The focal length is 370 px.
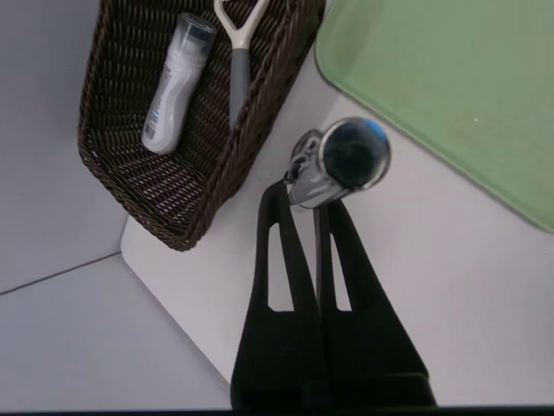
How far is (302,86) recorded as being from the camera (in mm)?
367

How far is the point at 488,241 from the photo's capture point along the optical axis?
29.7cm

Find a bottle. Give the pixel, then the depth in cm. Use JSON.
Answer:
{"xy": [174, 86], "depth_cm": 38.7}

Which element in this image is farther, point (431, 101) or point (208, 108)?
point (208, 108)

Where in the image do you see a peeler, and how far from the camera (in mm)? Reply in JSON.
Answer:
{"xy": [240, 51], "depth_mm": 358}

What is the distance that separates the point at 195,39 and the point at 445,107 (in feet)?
0.792

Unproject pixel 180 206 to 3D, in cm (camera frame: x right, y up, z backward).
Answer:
(-10.5, 0.2, -40.2)

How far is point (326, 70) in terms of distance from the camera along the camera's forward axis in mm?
333

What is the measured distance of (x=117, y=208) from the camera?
21.80 inches

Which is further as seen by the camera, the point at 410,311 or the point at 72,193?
the point at 72,193

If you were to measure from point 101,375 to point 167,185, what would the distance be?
0.264 metres

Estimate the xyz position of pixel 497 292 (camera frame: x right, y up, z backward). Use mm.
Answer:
(179, -68, -301)

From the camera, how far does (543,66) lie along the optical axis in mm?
254

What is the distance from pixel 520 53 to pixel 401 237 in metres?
0.166

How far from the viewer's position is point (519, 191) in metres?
0.276

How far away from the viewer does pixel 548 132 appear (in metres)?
0.259

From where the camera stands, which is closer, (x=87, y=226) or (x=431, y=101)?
(x=431, y=101)

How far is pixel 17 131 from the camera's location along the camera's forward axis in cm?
36.6

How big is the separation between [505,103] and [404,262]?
0.153m
